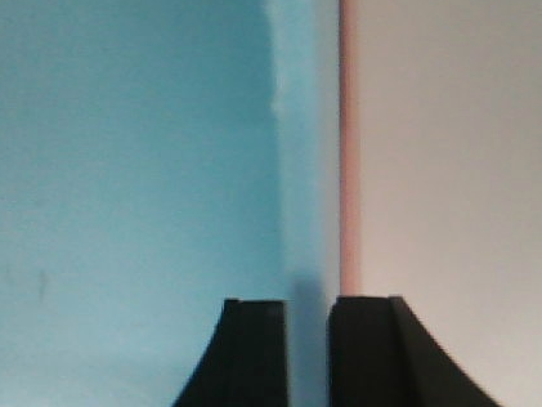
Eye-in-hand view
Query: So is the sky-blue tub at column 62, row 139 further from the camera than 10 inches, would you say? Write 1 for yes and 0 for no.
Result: 0
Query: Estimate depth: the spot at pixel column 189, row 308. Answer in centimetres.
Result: Roughly 22.3 centimetres.
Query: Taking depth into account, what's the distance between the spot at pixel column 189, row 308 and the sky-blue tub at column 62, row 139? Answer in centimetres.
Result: Around 7.1 centimetres.
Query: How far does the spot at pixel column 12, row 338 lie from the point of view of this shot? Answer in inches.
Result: The spot at pixel column 12, row 338 sits about 9.0 inches away.
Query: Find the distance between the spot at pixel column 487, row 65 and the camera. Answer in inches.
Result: Depth: 9.0 inches.
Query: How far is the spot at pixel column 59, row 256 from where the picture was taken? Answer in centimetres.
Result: Depth: 22.2 centimetres.
